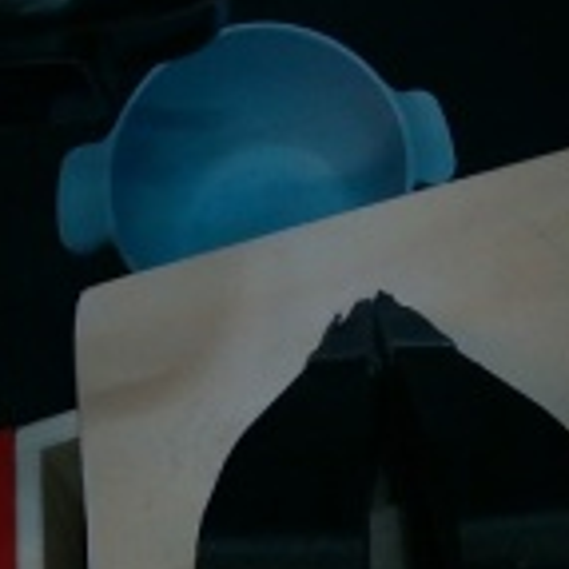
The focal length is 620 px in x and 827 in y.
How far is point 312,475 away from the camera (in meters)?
0.08

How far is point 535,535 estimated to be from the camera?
70 mm

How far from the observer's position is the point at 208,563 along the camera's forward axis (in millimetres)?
73

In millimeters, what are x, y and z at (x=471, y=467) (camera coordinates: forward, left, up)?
(81, -25, -18)

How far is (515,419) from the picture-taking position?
8.8cm

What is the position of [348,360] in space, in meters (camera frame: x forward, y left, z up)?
(0.112, -0.012, -0.010)

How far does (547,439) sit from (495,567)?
0.065 ft

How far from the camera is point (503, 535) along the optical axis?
71 millimetres

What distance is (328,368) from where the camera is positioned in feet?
0.36

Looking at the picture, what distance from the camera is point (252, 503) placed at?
7.8 cm

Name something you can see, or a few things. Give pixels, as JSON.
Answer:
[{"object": "blue-grey bowl", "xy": [252, 145]}]

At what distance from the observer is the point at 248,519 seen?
0.248ft
